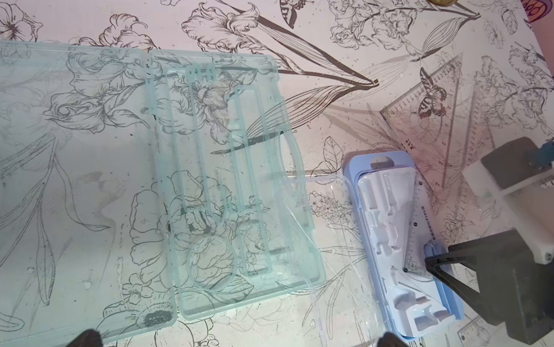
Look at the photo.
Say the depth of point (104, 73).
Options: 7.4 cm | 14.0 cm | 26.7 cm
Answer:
26.7 cm
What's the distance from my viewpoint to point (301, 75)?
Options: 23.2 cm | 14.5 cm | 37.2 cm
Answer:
37.2 cm
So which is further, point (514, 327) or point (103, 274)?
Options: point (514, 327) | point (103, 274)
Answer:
point (514, 327)
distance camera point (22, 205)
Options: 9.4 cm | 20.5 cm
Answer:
20.5 cm
